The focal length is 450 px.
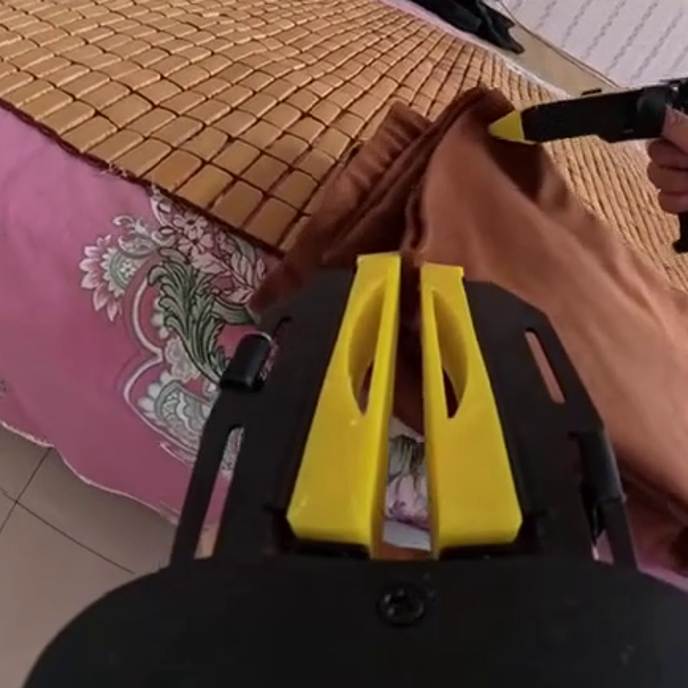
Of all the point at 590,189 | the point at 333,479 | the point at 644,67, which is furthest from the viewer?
the point at 644,67

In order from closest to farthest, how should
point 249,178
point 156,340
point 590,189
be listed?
1. point 156,340
2. point 249,178
3. point 590,189

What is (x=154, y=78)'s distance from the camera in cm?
32.5

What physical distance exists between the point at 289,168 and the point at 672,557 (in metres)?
0.39

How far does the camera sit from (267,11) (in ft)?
1.71

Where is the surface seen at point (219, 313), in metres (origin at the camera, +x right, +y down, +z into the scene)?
(-0.067, -0.015, 0.240)

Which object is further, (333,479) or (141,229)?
(141,229)

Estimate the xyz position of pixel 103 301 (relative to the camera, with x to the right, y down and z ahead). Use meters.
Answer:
(-0.130, -0.018, 0.225)

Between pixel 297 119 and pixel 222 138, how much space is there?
89 mm

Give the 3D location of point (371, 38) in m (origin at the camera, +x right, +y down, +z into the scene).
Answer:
(0.030, -0.480, 0.602)

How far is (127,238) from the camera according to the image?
23.8 cm

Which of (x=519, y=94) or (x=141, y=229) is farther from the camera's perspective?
(x=519, y=94)

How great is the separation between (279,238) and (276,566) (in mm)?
236

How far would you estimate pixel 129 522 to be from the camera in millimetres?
586

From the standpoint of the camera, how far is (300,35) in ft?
1.66

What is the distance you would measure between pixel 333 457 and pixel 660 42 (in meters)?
2.40

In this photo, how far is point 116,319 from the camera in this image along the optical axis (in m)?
0.23

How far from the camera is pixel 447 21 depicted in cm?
93.0

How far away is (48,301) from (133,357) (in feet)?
0.20

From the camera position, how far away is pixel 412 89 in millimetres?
531

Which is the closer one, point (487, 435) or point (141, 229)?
point (487, 435)

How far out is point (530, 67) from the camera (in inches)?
38.99

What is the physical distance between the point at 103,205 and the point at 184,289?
7.6 cm
